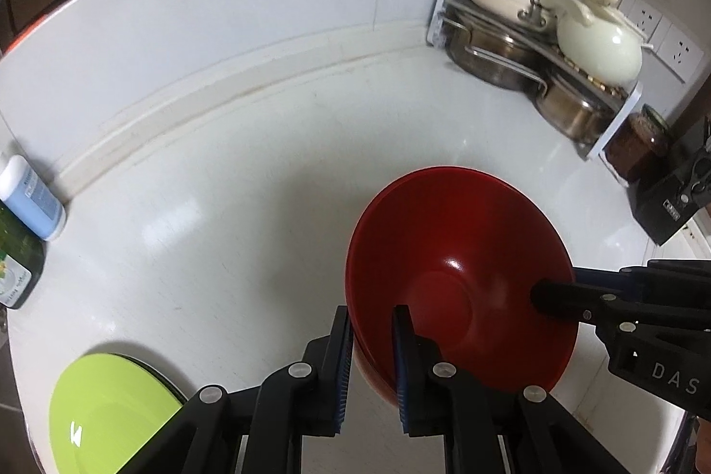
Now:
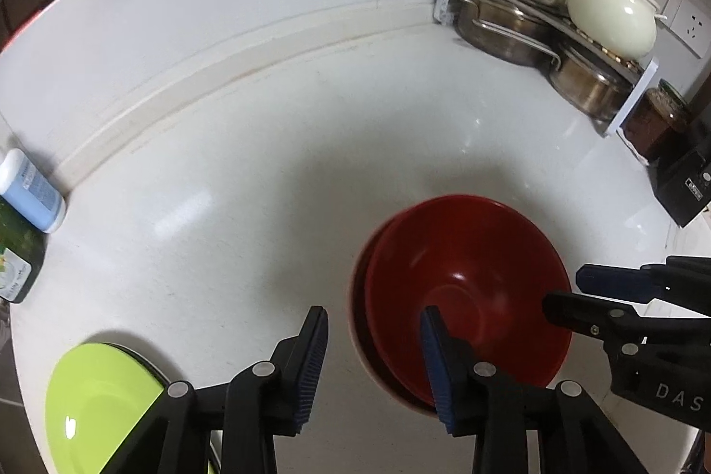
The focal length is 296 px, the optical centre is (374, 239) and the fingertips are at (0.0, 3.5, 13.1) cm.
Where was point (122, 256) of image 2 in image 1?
[124, 267]
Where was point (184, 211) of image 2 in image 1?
[186, 226]
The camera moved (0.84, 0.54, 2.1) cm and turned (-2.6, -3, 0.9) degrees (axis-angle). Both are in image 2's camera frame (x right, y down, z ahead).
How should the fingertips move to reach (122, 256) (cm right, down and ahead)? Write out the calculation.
In image 1: (124, 267)
Lens distortion: too large to triangulate
Depth ≈ 21.4 cm
Right of the camera ≈ -25.0 cm
Down from the camera ≈ 1.7 cm
From the fingertips = (right, down, depth) - fingertips = (-25.0, 1.7, 21.4) - (0.0, 3.5, 13.1) = (-25.0, -1.8, 8.3) cm
Between the fingers? no
